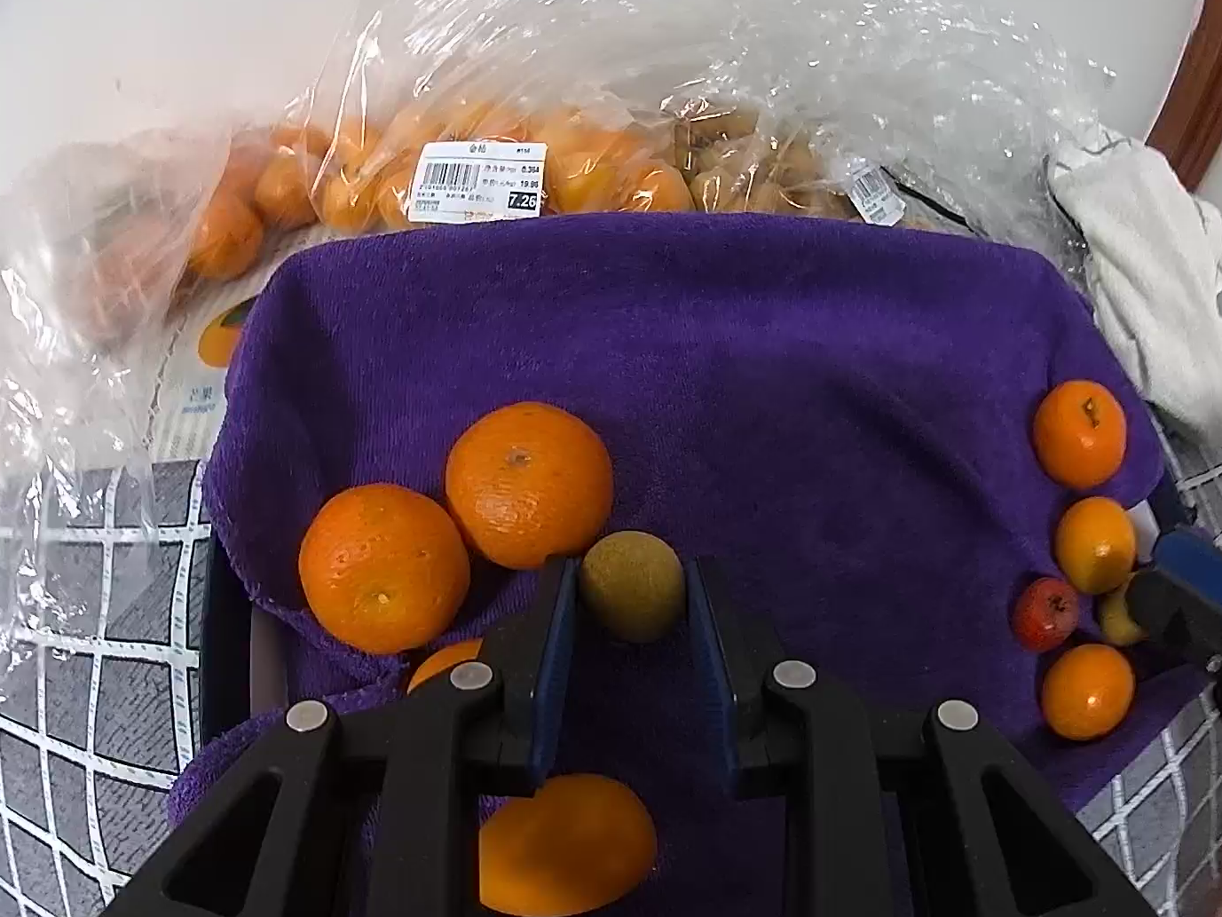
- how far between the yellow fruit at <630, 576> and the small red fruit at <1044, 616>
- 129 mm
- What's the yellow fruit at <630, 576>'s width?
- 26 mm
